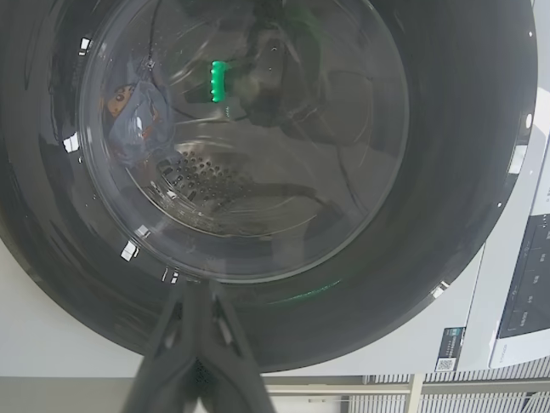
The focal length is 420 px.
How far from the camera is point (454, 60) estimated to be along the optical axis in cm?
35.9

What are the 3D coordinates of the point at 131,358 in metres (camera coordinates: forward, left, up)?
(0.483, 0.177, -0.189)

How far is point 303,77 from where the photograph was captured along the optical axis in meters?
0.397

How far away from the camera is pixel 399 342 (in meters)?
0.501

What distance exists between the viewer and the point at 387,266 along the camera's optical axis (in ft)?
1.364

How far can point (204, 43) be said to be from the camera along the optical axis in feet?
1.289

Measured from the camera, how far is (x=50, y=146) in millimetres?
358

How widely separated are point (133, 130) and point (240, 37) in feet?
0.473

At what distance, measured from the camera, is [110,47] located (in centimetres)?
37.9

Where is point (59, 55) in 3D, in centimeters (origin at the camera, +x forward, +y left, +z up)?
(34.1, 18.3, 12.9)

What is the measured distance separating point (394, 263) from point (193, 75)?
0.265 metres

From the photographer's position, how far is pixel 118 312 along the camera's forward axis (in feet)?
1.329

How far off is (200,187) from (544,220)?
36.5cm

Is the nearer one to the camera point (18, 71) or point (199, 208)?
point (18, 71)

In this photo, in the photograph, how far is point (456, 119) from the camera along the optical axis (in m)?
0.373

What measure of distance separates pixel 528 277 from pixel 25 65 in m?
0.557

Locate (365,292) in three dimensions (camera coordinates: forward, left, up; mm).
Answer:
(421, -90, -86)

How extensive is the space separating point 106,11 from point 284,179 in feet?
0.728

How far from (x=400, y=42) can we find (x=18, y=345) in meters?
0.537
